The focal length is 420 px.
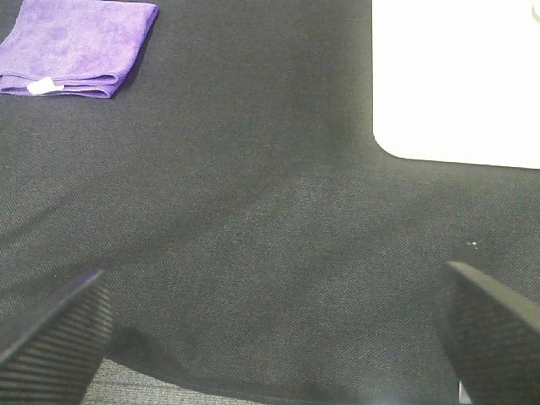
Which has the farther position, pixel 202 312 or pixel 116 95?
pixel 116 95

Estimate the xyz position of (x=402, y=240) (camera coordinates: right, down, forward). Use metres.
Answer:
(0.113, 0.045, 0.363)

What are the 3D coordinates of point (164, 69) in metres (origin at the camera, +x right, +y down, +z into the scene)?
(-0.121, -0.135, 0.483)

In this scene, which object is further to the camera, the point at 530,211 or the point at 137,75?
the point at 137,75

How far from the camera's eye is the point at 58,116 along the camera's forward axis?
0.446 metres

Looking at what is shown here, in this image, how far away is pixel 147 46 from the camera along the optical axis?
0.506 m

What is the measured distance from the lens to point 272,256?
0.357 m

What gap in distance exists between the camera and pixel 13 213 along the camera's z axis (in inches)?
15.07

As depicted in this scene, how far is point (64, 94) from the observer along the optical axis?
18.25 inches

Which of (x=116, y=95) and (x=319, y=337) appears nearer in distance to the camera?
(x=319, y=337)

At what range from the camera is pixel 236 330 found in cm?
32.4

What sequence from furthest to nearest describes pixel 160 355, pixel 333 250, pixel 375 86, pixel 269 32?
pixel 269 32, pixel 375 86, pixel 333 250, pixel 160 355

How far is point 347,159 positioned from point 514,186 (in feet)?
0.497

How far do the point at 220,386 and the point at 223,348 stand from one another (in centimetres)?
2.6

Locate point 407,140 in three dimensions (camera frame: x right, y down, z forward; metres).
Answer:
(0.137, -0.048, 0.424)

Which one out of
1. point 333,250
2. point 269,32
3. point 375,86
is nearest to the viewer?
point 333,250

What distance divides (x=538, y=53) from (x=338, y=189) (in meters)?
0.203

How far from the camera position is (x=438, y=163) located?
0.406m

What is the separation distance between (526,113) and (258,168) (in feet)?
0.816

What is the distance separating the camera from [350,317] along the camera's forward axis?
32.8 cm

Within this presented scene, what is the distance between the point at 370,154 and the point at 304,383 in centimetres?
21.7

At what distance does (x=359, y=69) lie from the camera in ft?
1.568

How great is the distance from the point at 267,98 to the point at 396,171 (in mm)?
158
